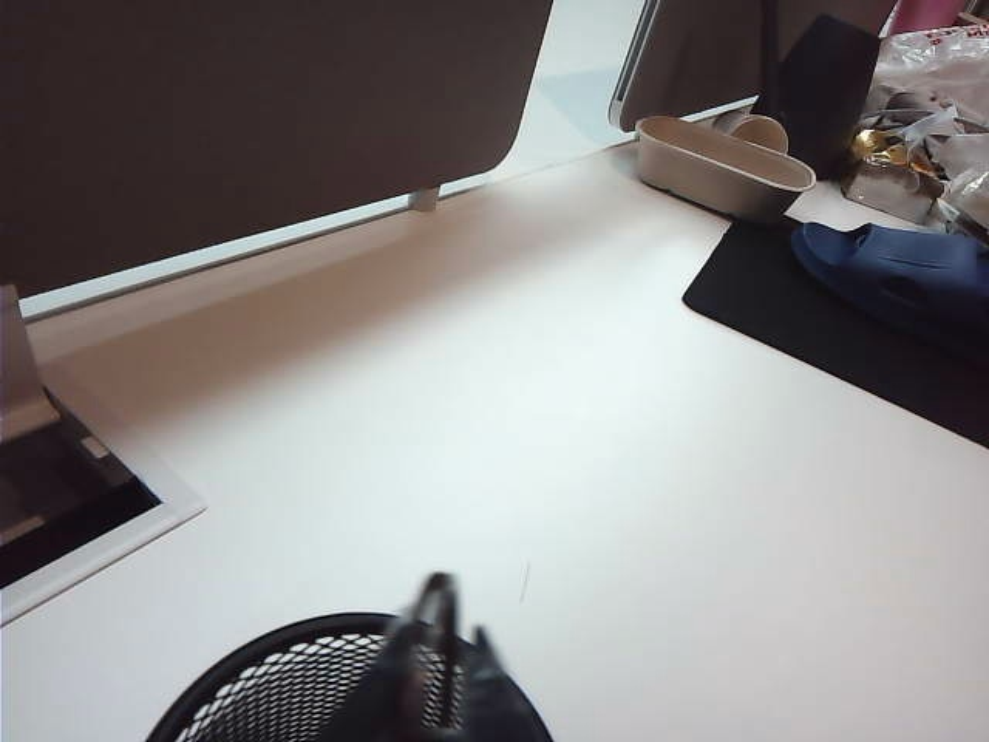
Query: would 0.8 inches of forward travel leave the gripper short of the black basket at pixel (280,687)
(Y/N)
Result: Y
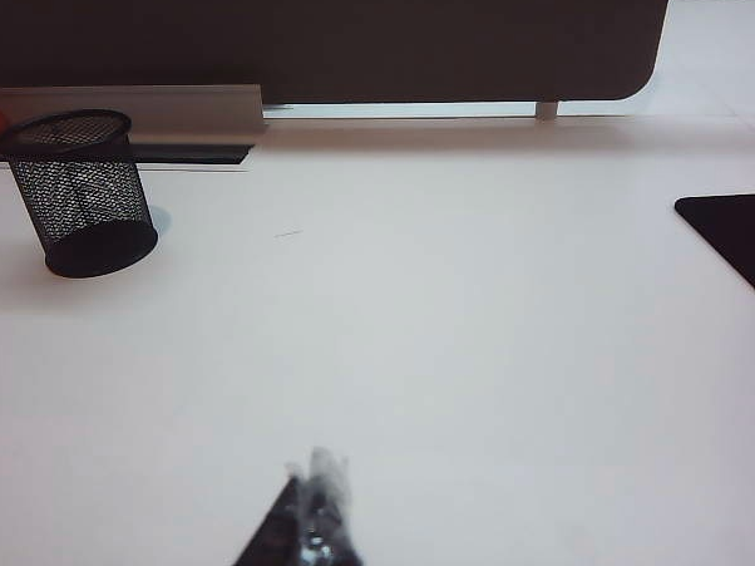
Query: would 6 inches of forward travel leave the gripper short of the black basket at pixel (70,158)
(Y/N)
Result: Y
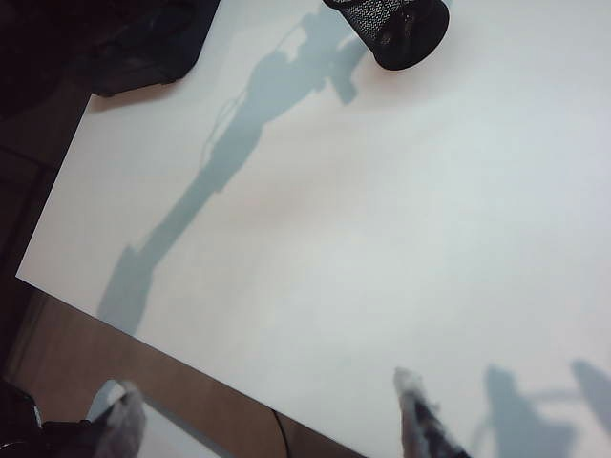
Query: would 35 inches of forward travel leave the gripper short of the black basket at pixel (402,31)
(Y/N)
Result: N
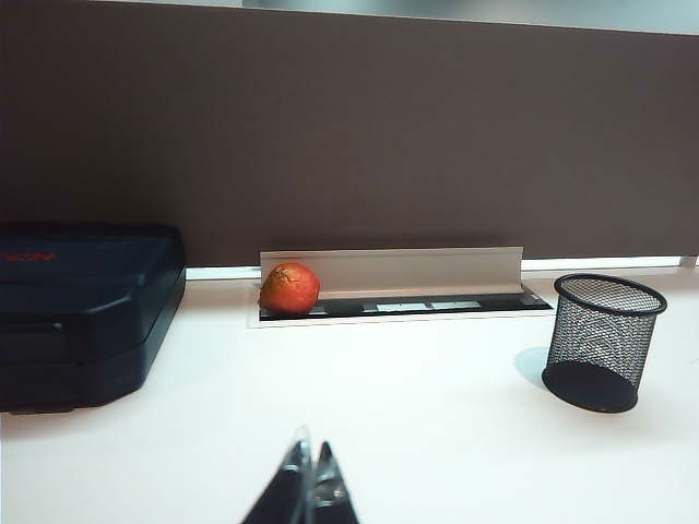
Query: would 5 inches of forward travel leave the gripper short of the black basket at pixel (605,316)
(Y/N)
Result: Y
